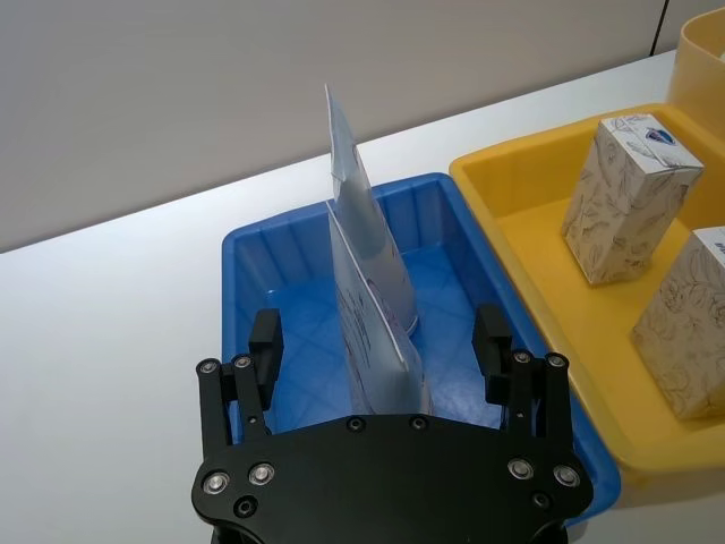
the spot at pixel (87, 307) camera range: 41 cm
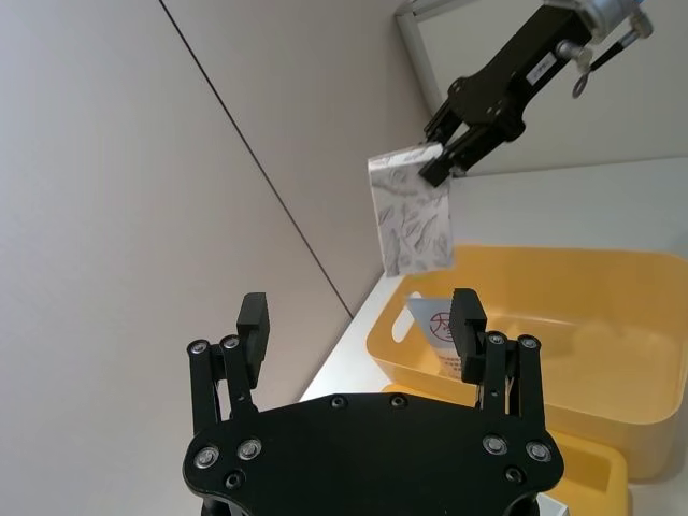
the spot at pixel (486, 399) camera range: 13 cm
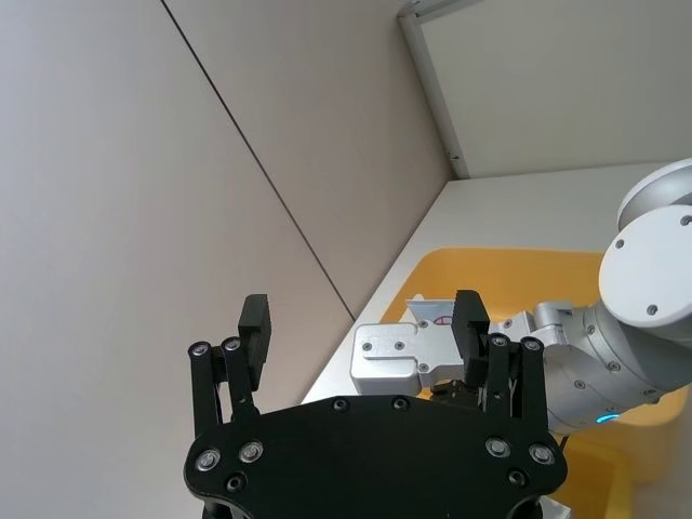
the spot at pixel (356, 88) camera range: 68 cm
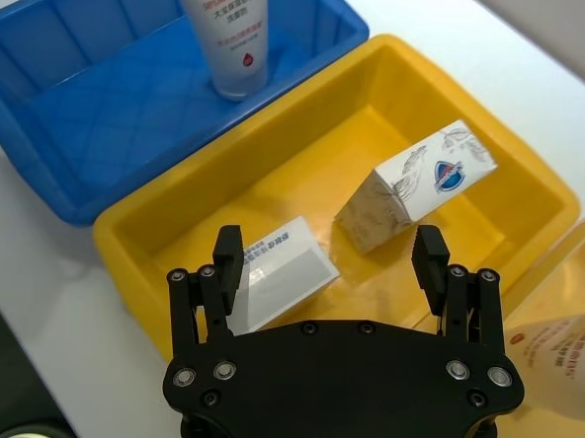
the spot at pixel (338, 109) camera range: 32 cm
